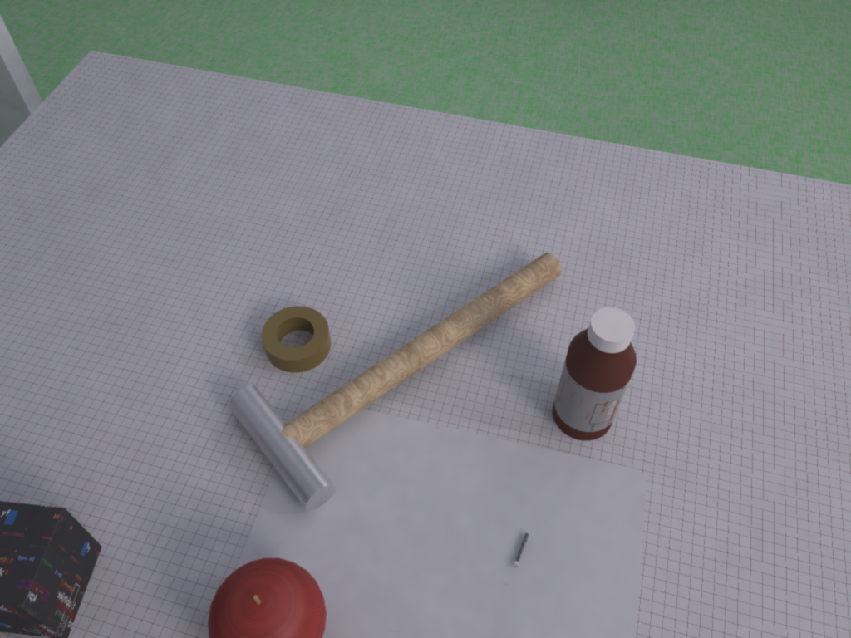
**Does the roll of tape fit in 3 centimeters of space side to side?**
nope

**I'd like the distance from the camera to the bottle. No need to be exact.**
Approximately 53 centimeters.

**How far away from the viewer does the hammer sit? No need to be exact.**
Somewhere near 60 centimeters.

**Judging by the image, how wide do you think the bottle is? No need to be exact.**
Something like 5 centimeters.

